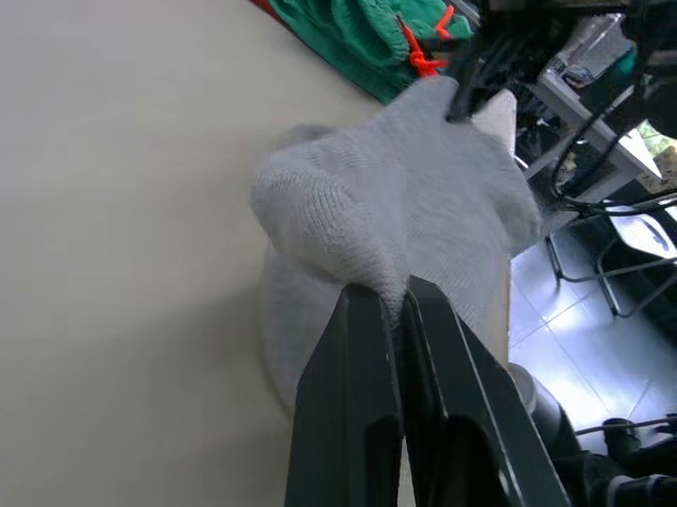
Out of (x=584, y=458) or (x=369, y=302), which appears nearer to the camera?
(x=369, y=302)

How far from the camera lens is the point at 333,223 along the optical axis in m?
0.084

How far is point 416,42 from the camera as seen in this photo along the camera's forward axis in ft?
1.025

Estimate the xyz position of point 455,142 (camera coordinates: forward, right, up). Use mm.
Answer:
(197, 55, 52)

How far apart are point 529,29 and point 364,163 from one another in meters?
0.167

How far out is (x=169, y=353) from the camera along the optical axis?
0.421 feet

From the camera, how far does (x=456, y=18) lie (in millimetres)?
352

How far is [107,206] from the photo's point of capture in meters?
0.144

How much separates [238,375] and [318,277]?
0.063 m

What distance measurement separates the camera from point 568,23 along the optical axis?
22.2 cm

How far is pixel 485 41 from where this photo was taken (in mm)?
232

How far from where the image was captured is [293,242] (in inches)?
3.63

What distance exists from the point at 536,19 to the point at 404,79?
0.113 m

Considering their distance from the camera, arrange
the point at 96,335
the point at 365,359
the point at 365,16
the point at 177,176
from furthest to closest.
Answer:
the point at 365,16, the point at 177,176, the point at 96,335, the point at 365,359

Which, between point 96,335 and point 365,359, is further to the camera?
point 96,335

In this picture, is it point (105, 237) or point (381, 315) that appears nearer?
point (381, 315)

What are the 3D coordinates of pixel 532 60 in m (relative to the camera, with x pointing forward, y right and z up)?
(0.240, 0.113, 0.112)

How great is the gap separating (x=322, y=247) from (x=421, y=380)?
33mm

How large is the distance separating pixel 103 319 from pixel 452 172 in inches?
5.67

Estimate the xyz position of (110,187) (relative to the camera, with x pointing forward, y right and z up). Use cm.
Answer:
(14.9, -8.3, 2.3)

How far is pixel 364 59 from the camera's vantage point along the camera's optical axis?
32.0 centimetres

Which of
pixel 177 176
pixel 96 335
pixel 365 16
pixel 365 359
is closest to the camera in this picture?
pixel 365 359

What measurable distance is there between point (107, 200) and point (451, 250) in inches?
4.81
